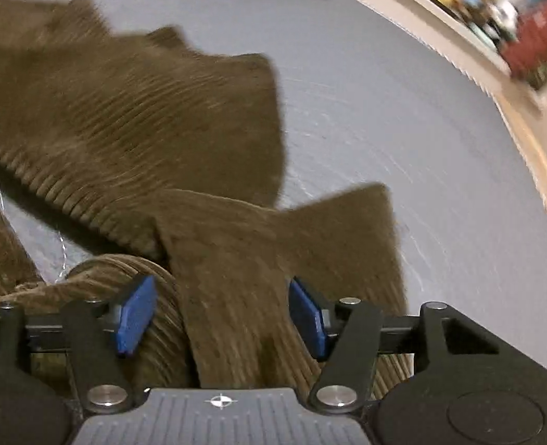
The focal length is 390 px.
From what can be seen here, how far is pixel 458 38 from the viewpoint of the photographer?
48.71 inches

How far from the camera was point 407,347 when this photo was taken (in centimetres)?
9.2

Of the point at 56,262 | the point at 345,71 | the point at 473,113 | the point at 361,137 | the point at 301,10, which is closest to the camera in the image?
the point at 56,262

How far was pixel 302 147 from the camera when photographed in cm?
40.7

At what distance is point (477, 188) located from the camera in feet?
1.998

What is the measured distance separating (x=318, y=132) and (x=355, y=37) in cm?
49.0

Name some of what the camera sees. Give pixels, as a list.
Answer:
- pants [96,112]

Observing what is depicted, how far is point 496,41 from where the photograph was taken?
129.2 cm

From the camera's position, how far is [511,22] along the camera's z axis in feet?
4.067

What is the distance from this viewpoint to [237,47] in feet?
1.587

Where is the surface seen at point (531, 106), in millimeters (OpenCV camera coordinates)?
(1081, -446, 1305)

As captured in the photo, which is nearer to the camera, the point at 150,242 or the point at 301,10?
the point at 150,242

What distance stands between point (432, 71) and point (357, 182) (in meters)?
0.765

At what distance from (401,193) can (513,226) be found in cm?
31.6

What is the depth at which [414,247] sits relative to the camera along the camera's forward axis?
40.0 cm

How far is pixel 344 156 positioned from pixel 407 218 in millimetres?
101

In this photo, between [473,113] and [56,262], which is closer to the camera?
[56,262]

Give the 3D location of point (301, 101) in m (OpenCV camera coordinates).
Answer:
(0.037, -0.150, 0.471)
